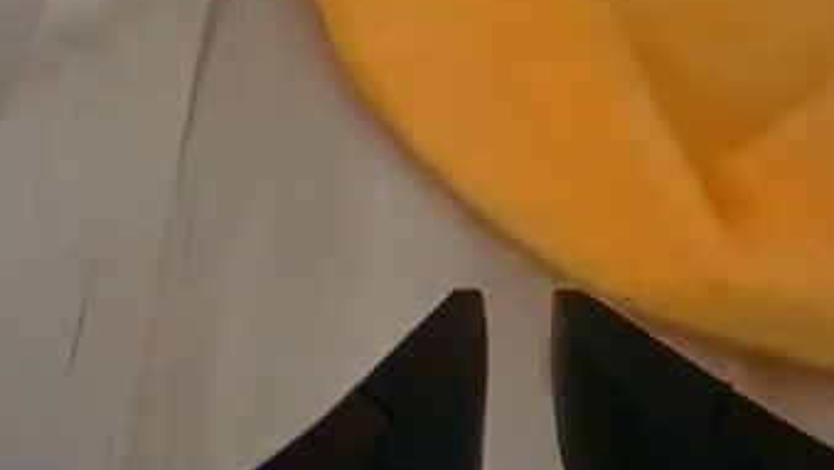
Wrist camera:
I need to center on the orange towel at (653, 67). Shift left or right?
right
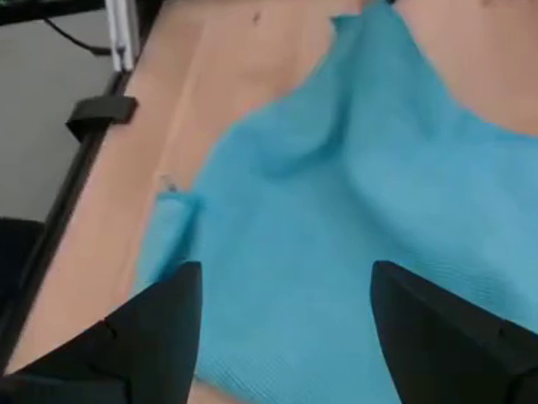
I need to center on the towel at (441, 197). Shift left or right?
right
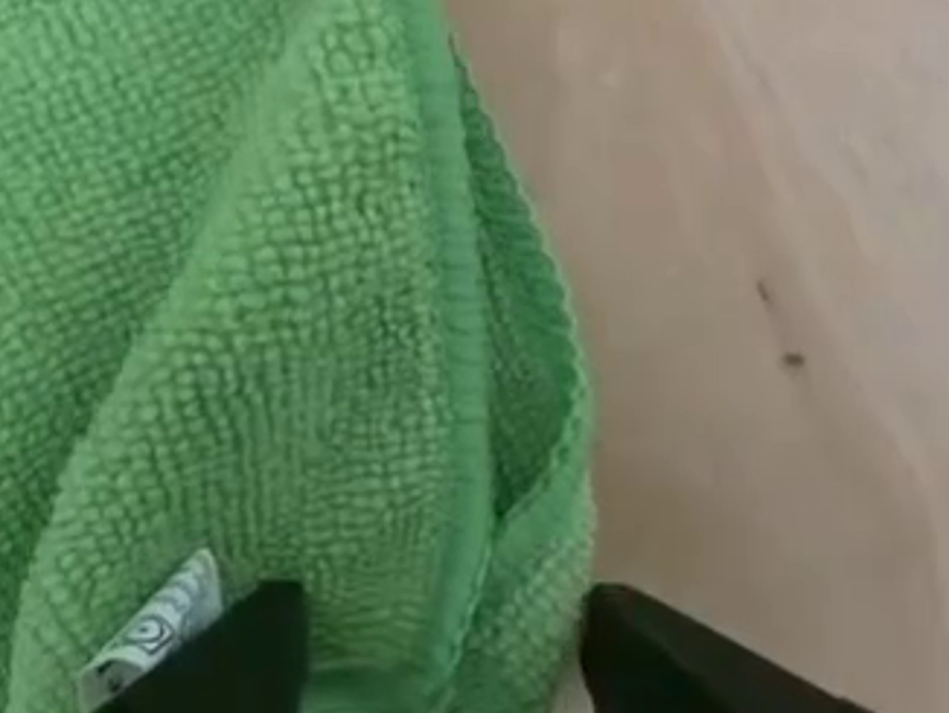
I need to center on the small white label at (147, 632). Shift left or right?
left
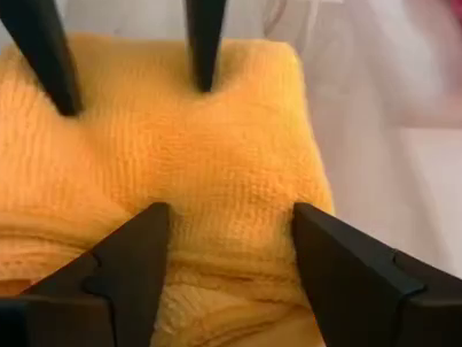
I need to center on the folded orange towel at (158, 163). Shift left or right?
left
